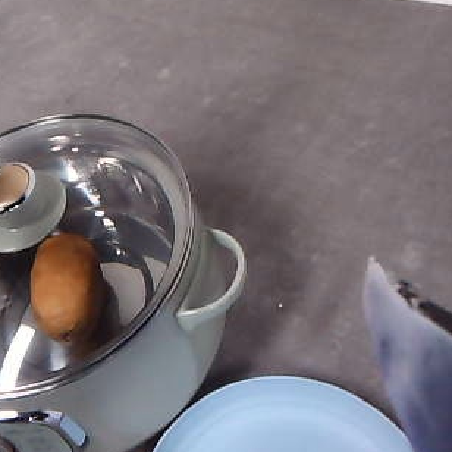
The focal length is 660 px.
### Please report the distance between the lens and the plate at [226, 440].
roughly 48.2 cm

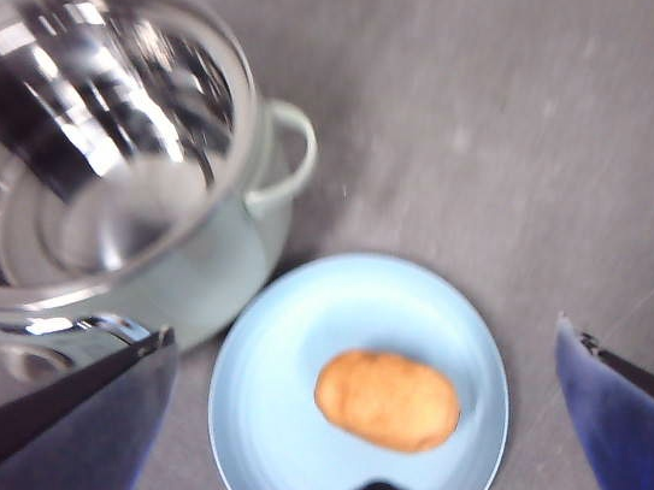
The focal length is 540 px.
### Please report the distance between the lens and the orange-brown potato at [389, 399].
roughly 33.1 cm

